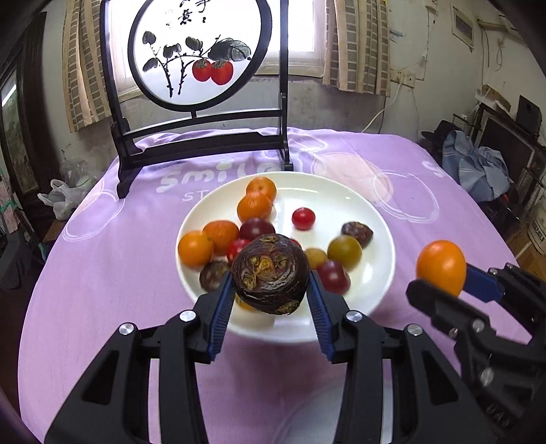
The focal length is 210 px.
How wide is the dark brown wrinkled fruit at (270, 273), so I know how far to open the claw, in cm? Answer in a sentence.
The dark brown wrinkled fruit at (270, 273) measures 4.2 centimeters across.

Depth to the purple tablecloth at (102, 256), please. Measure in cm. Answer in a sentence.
The depth of the purple tablecloth at (102, 256) is 23.6 centimeters.

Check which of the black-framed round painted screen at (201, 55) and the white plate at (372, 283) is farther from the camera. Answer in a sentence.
Checking the black-framed round painted screen at (201, 55) against the white plate at (372, 283), the farther from the camera turns out to be the black-framed round painted screen.

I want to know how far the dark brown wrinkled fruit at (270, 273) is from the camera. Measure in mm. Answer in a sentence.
From the lens, the dark brown wrinkled fruit at (270, 273) is about 105 millimeters away.

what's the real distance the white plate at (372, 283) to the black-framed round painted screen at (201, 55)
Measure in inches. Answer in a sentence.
The white plate at (372, 283) and the black-framed round painted screen at (201, 55) are 16.5 inches apart.

